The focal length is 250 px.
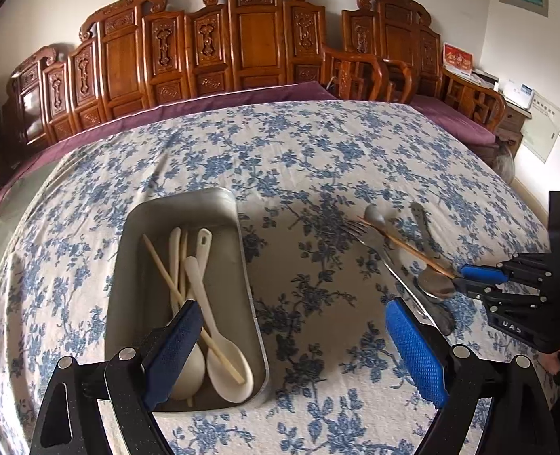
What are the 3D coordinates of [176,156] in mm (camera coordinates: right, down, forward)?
(-191, -130, 417)

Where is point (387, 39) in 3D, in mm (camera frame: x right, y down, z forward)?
(593, -1085, 1022)

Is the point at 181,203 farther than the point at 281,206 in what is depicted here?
No

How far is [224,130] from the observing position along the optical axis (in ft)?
1.590

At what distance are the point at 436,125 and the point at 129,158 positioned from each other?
2.546ft

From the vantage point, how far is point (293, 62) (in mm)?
1055

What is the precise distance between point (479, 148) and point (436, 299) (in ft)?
3.606

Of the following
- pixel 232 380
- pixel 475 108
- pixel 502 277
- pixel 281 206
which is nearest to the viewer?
pixel 232 380

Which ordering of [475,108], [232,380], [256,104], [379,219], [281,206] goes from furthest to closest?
[475,108] > [256,104] > [281,206] > [379,219] > [232,380]

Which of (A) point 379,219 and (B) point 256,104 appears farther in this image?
(B) point 256,104

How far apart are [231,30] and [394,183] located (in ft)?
3.720

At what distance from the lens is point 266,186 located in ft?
1.133

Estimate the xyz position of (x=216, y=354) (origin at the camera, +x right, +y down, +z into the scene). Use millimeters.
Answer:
(-52, 101, 175)

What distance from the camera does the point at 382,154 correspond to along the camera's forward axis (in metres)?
0.412

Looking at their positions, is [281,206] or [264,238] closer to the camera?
[264,238]

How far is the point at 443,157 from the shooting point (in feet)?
1.389

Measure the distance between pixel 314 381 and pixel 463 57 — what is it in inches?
78.13

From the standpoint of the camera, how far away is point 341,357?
18.6 centimetres

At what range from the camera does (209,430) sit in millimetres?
142

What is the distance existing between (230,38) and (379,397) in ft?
4.447

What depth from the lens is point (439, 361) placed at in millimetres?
60

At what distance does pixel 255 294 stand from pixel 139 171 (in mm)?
329

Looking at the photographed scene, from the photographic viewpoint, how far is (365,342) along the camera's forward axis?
0.637 feet
